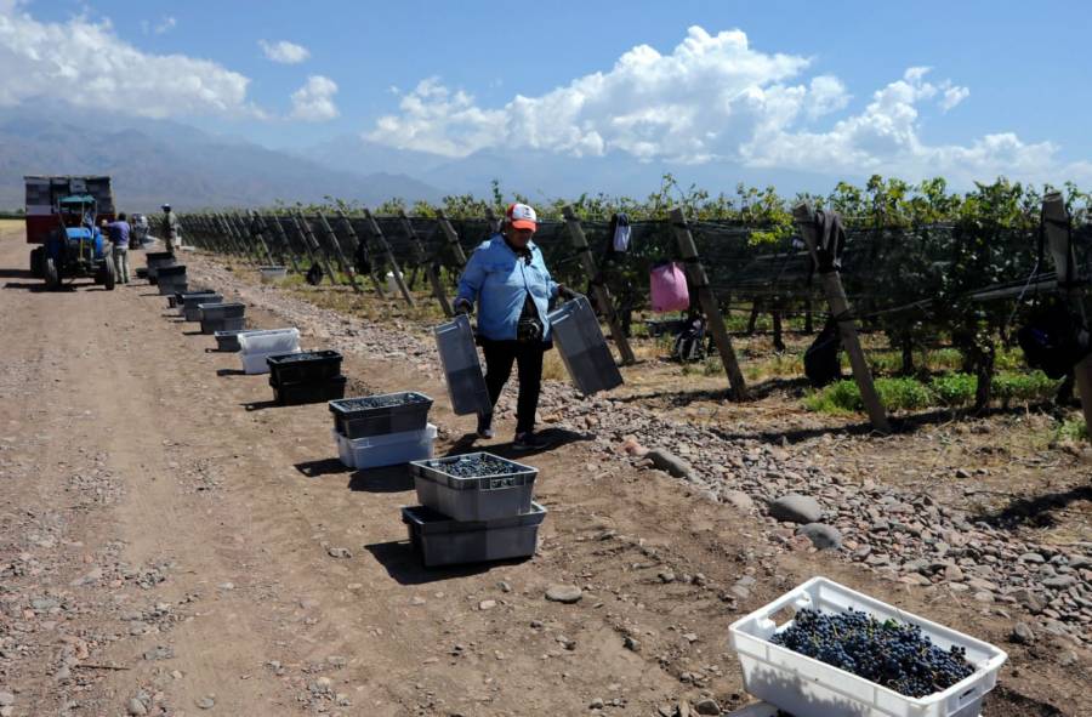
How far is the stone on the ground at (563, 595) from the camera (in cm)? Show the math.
Opposite edges: (544, 593), (583, 595)
True span ~ 17.6 cm
Span in pixels = sqrt((583 - 544)**2 + (595 - 593)**2) = 39 px
Focal length ~ 1020 px
Distance from the camera = focal length * true span / span in pixels = 1020 * 17.6 / 39 = 460.3 cm
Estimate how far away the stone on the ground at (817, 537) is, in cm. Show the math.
Opposite edges: (797, 531), (841, 541)
True span ~ 22.4 cm
Span in pixels = sqrt((841 - 797)**2 + (541 - 531)**2) = 45 px
Distance from the camera = focal length * true span / span in pixels = 1020 * 22.4 / 45 = 507.7 cm
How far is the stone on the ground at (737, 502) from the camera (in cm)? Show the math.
Opposite edges: (722, 492), (754, 508)
True span ~ 20.1 cm
Span in pixels = sqrt((754 - 722)**2 + (508 - 492)**2) = 36 px
Distance from the camera = focal length * true span / span in pixels = 1020 * 20.1 / 36 = 569.5 cm
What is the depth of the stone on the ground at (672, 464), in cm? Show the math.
Opposite edges: (647, 453), (694, 475)
True span ~ 32.4 cm
Span in pixels = sqrt((694 - 647)**2 + (475 - 453)**2) = 52 px
Distance from the camera = focal length * true span / span in pixels = 1020 * 32.4 / 52 = 635.5 cm
